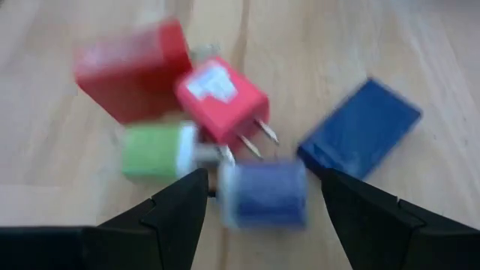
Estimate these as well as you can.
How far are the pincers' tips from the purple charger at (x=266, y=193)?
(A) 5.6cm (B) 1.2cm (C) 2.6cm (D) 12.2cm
(B) 1.2cm
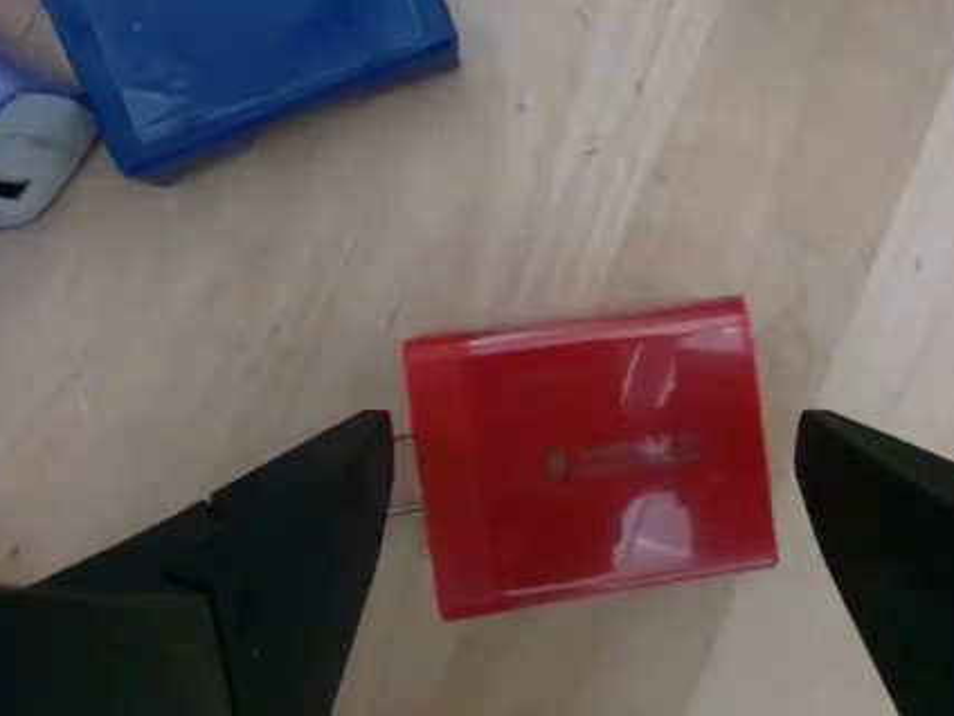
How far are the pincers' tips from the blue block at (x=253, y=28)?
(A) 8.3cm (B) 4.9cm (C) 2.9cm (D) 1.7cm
(A) 8.3cm
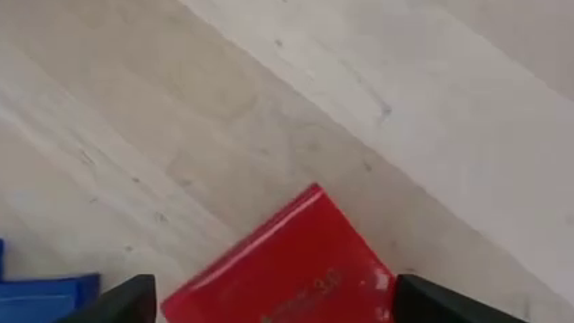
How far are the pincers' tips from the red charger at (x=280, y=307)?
0.4cm
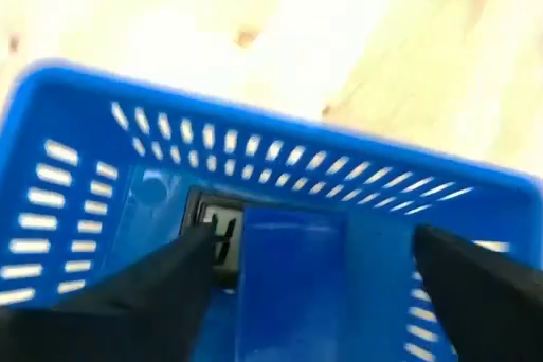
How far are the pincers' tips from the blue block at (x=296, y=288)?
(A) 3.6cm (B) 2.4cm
(A) 3.6cm
